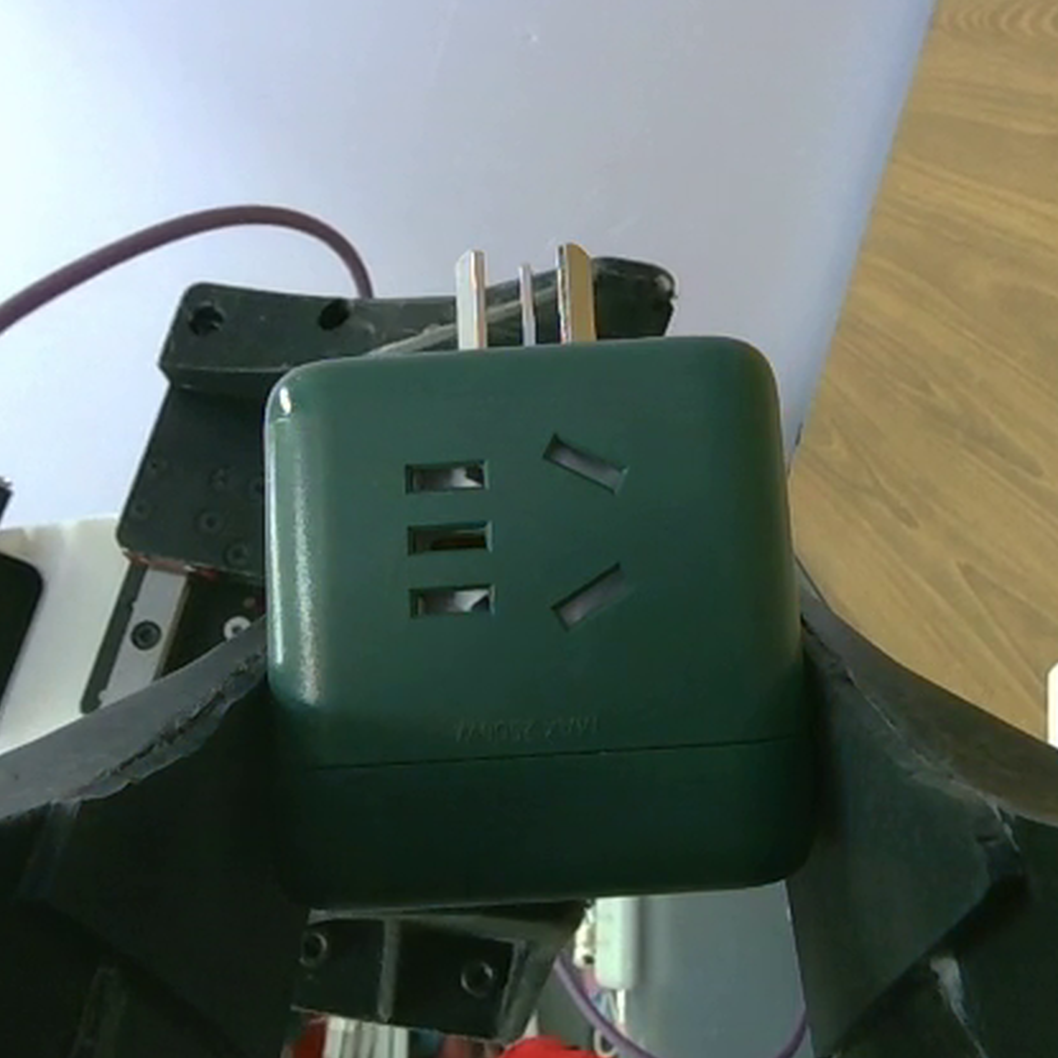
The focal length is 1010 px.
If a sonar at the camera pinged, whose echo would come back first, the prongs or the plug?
The plug.
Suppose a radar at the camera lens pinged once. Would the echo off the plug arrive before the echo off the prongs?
Yes.
